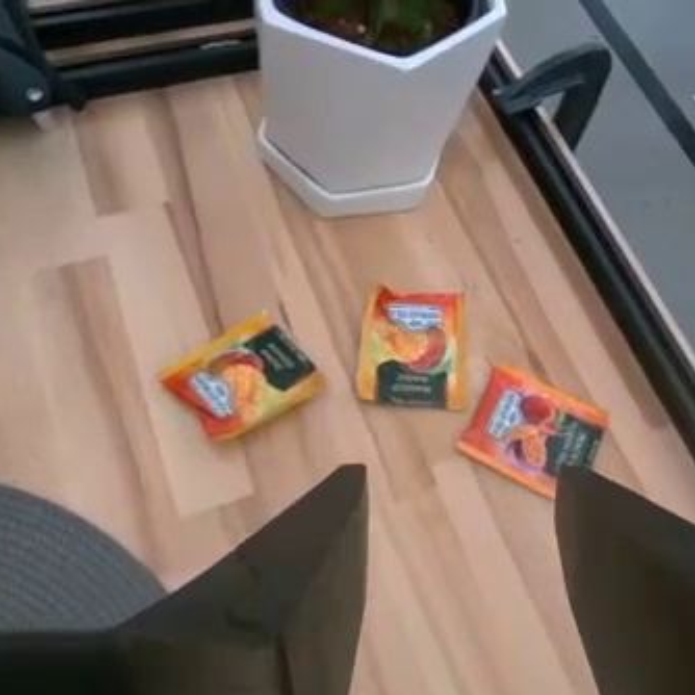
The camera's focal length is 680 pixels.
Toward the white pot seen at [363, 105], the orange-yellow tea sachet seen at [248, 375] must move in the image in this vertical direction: up.
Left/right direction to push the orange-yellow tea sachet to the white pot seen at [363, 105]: right.
